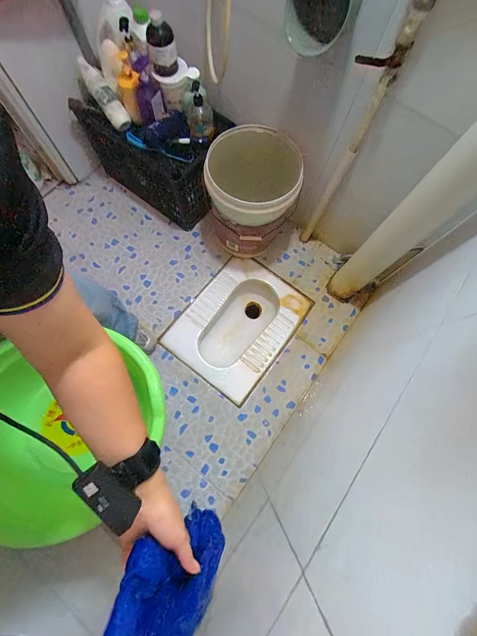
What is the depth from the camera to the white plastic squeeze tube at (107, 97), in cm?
90.8
